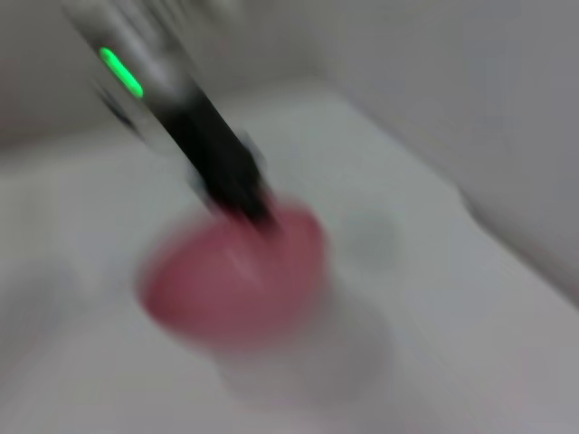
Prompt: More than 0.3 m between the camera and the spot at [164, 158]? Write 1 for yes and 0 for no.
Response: 1

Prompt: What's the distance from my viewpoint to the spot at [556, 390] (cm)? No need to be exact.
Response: ~43 cm

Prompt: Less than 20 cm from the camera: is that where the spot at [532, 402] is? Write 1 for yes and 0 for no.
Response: 0

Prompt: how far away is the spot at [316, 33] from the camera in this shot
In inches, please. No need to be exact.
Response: ~34 in

